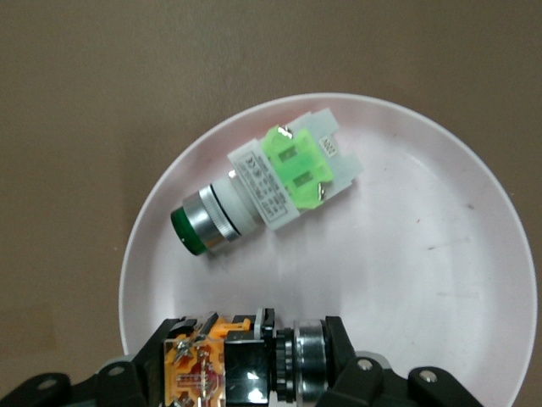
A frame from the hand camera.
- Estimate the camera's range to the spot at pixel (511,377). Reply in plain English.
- Looks like 0.148 m.
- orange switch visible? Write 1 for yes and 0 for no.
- 1
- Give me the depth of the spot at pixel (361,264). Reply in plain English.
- The spot at pixel (361,264) sits about 0.161 m away.
